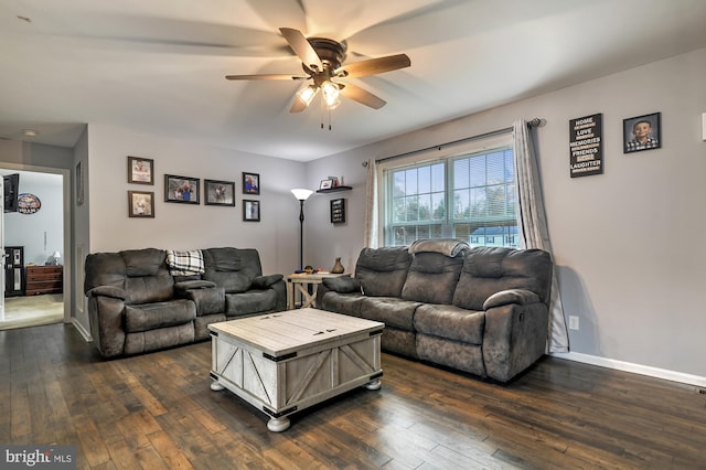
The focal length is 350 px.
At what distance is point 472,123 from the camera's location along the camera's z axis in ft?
12.4

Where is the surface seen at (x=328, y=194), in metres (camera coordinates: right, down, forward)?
(-0.40, -0.64, 5.55)

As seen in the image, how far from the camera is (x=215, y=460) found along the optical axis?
1.69 m

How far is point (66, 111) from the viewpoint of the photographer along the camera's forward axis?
354cm

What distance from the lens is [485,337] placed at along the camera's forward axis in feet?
8.52

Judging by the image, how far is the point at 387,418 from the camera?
6.87ft

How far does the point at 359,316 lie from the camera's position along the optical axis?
3498 mm

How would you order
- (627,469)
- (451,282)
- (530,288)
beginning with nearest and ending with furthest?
(627,469) → (530,288) → (451,282)

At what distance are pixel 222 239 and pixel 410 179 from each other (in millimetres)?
2796

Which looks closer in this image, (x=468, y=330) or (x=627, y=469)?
(x=627, y=469)

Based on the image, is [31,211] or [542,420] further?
[31,211]

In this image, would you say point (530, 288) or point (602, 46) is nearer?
point (602, 46)

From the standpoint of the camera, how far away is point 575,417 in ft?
6.81

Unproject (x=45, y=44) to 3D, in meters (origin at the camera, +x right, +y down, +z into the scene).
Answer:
(-2.08, -1.29, 2.36)

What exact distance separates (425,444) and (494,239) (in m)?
2.38

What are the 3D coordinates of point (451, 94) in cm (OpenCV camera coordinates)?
(92, -131, 325)

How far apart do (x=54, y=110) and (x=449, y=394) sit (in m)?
4.50

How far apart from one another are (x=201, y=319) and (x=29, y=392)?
1481mm

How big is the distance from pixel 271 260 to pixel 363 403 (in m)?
3.60

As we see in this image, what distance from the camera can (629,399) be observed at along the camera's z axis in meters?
2.30

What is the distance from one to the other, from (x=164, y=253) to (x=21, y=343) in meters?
1.67

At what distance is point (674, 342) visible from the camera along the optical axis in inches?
103

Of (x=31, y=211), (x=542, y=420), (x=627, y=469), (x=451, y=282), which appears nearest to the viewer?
(x=627, y=469)
